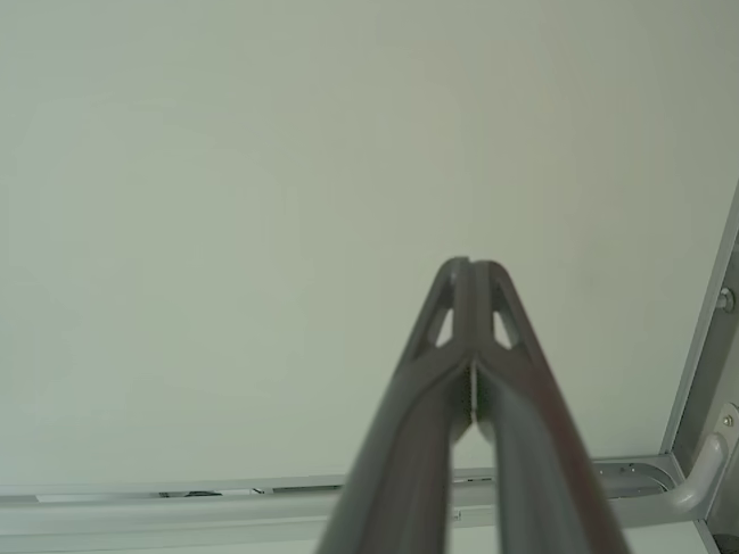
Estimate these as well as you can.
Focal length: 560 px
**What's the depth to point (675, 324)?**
76.3 cm

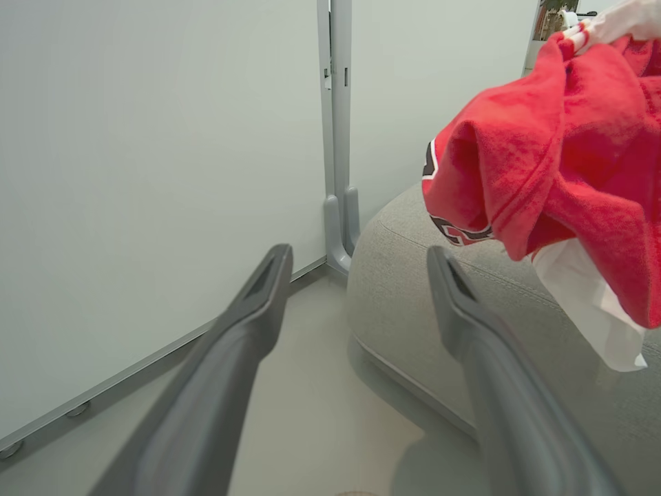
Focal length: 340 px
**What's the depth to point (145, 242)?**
53.4 cm

